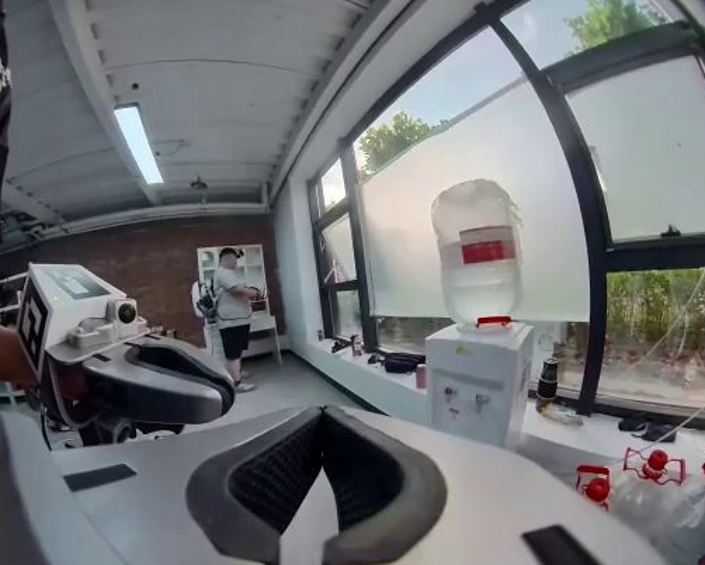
1. Tell me the distance between the spot at [358, 378] and the spot at [340, 298]. Measure in cm. Return JSON.
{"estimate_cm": 113}
2. Could you tell me how far apart the spot at [149, 360] and the spot at [414, 318] really are? Measure in cm. Return JSON.
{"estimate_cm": 169}
3. What is the distance between the camera and the spot at [358, 378]? Measure in cm. Return JSON.
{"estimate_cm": 168}
4. Check if the spot at [414, 318] is closer to camera than the spot at [340, 298]. Return JSON.
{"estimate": true}
5. Tell which is farther away: the spot at [457, 211] or the spot at [412, 277]. Return JSON.
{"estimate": "spot at [412, 277]"}
6. Find the distance between the spot at [194, 322] and the camera. Measure in cm. Return JSON.
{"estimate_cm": 269}
7. Using depth, how far is the spot at [412, 277] from the spot at [457, 211]? Measure in cm. Return JSON.
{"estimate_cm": 102}
